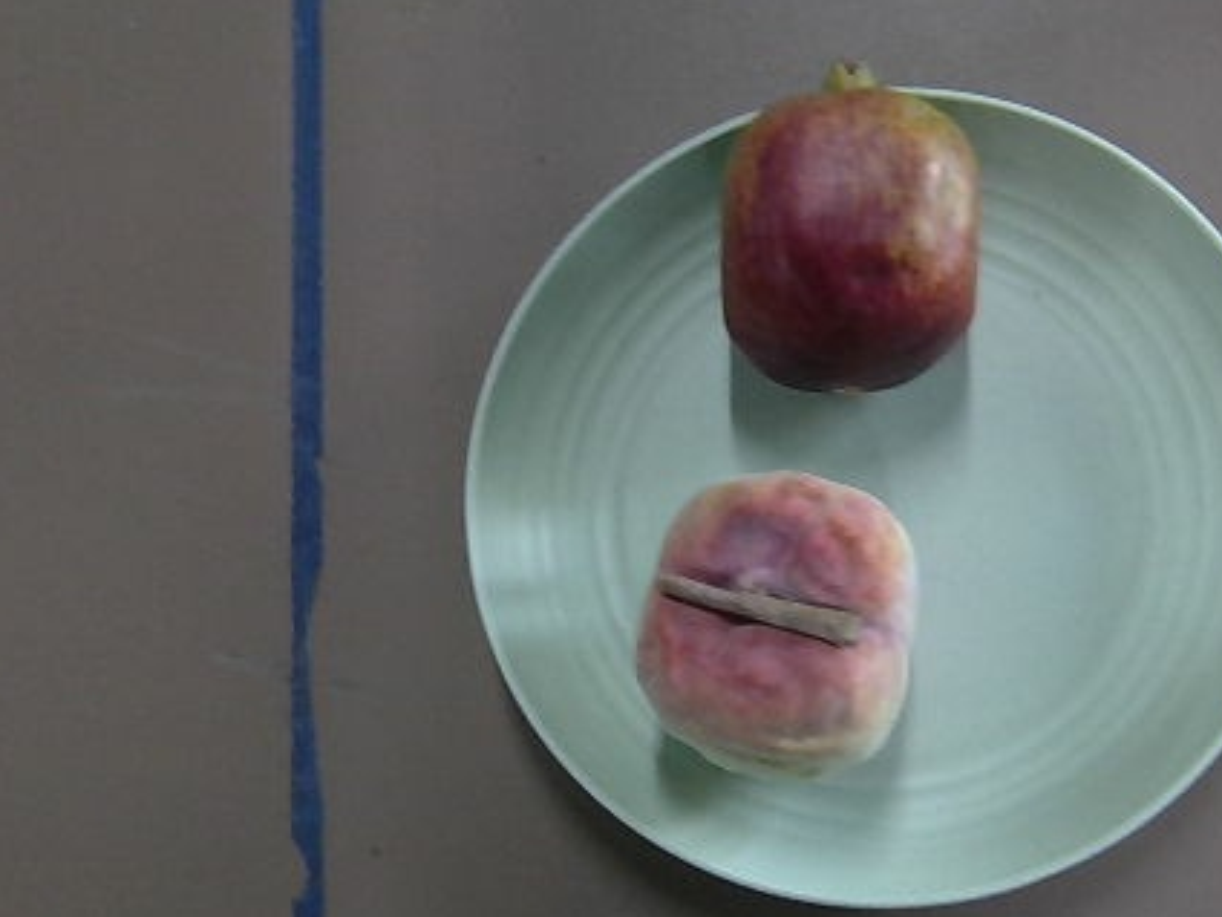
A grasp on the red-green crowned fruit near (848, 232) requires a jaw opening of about 66 millimetres.
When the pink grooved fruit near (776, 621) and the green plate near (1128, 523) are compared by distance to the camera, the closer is the pink grooved fruit.
